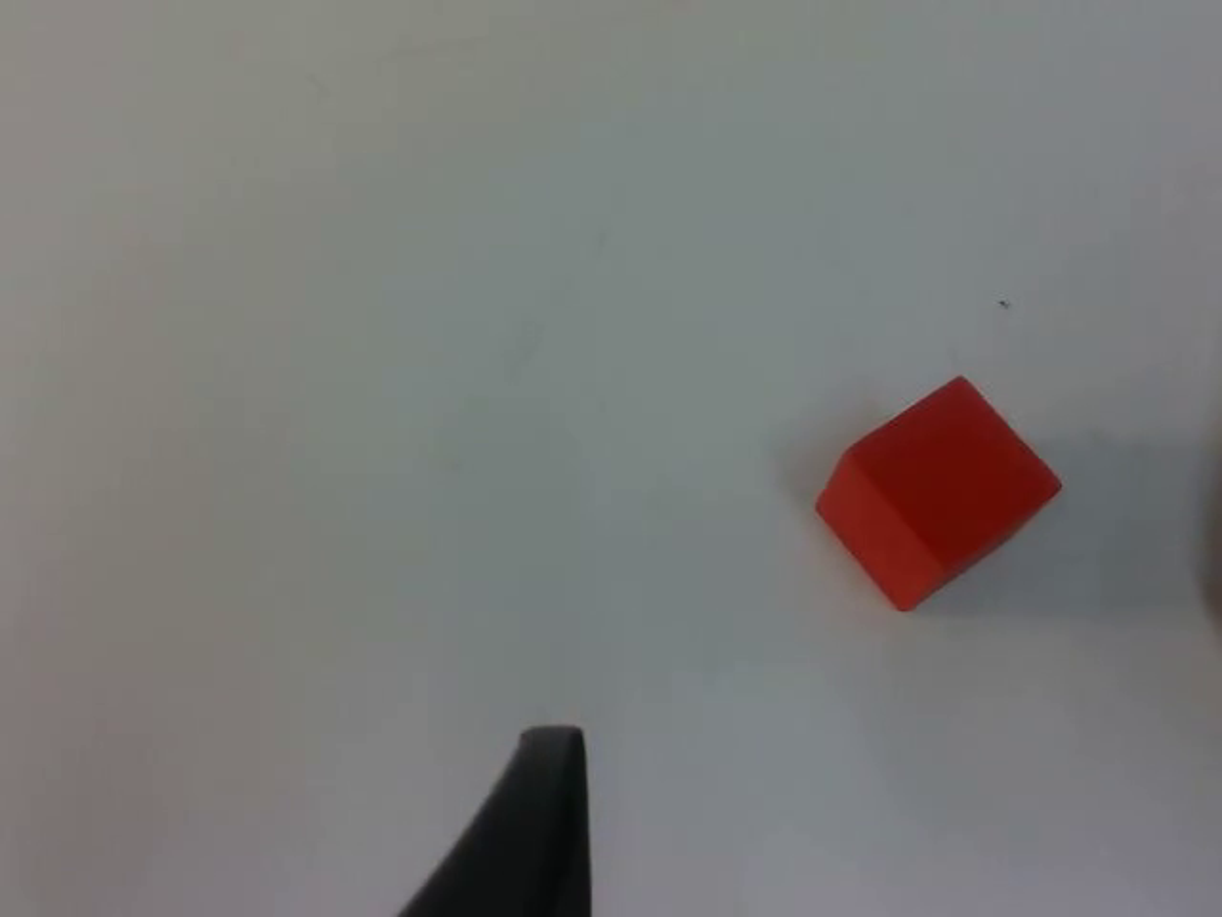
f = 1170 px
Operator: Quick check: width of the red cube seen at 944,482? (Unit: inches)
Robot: approximately 2.5 in
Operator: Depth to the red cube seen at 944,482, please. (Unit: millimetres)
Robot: approximately 361 mm
